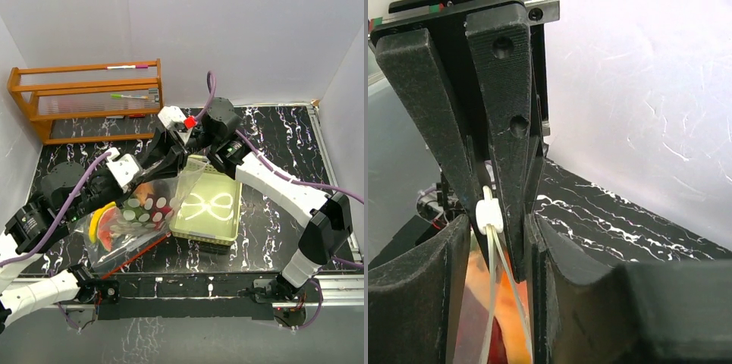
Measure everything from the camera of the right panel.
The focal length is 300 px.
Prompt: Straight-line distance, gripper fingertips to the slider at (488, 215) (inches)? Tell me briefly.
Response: Around 0.4 inches, I'd say.

